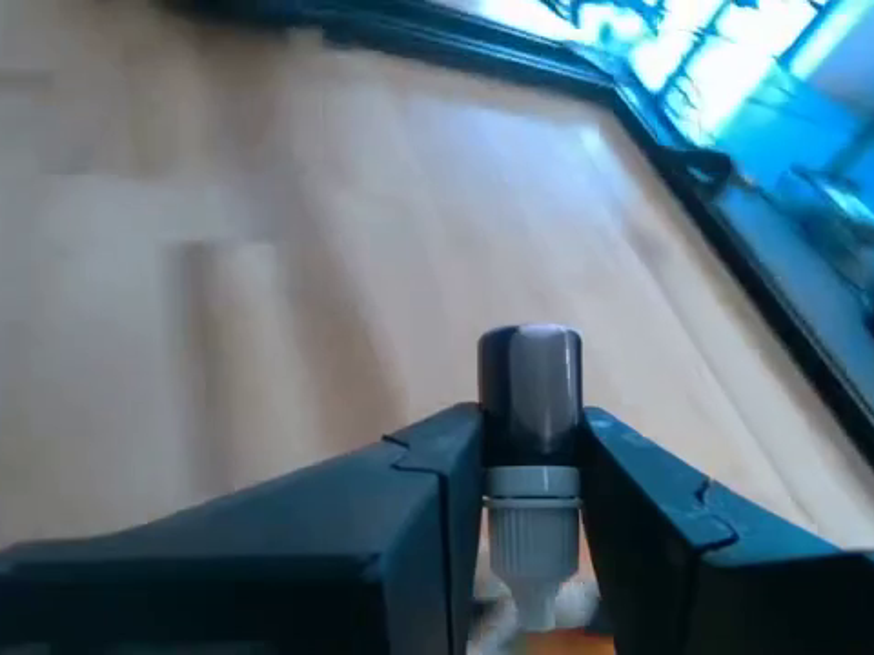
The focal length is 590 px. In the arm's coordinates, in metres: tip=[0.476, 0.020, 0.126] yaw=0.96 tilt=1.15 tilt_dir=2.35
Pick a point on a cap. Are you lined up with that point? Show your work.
Cap: pixel (534, 372)
Going straight down, the gripper lands at: (538, 429)
Offset right in the picture ≈ -0.006 m
Offset up in the picture ≈ 0.003 m
Picture right, in the arm's axes = (cos(yaw), sin(yaw)) = (cos(0.96), sin(0.96)) = (0.574, 0.819)
Picture up, in the arm's axes = (-sin(yaw), cos(yaw)) = (-0.819, 0.574)
Move = offset right × picture right + offset up × picture up = -0.006 × (0.574, 0.819) + 0.003 × (-0.819, 0.574) = (-0.006, -0.003) m
Target = tip + move = (0.476, 0.020) + (-0.006, -0.003) = (0.470, 0.017) m
Distance to move = √((-0.006)² + (-0.003)²) = 0.007 m
Lined up (within 0.02 m)? 0.007 < 0.02, so yes
